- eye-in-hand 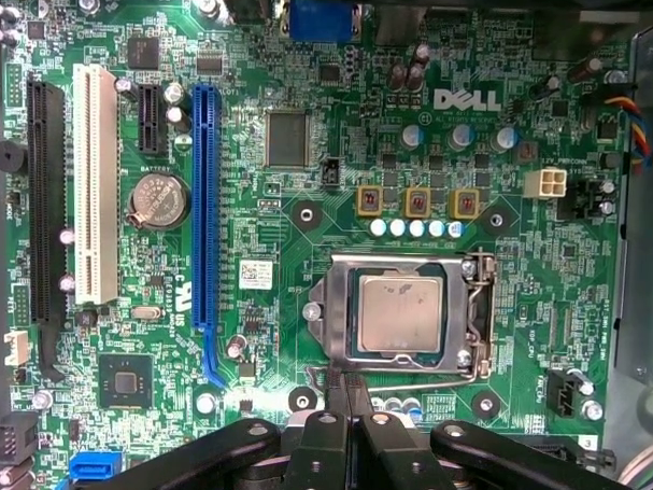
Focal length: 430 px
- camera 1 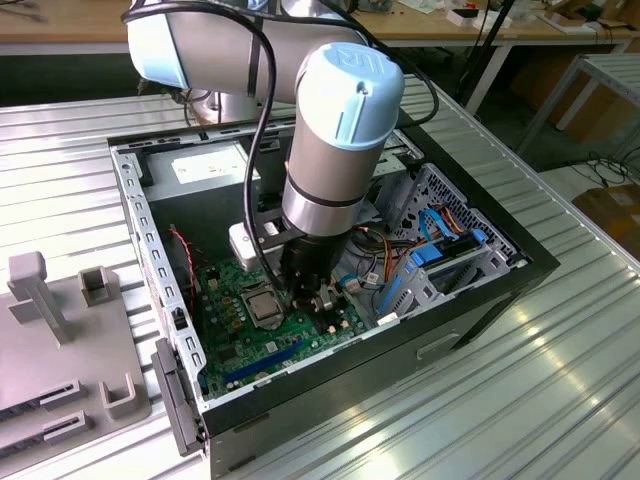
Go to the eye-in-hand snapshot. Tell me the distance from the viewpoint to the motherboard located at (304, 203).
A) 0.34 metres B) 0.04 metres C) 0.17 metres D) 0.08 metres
C
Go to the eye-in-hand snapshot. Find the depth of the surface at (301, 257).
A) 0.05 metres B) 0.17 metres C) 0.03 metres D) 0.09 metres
B
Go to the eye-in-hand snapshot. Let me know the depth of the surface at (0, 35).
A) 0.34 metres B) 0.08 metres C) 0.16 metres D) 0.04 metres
C
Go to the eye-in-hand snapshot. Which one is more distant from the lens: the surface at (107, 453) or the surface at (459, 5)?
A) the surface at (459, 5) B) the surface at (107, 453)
B
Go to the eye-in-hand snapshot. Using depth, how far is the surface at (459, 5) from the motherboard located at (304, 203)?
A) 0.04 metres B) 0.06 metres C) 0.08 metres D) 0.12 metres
C
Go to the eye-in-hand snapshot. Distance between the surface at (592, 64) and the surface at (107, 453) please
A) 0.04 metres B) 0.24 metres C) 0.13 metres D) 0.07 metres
B
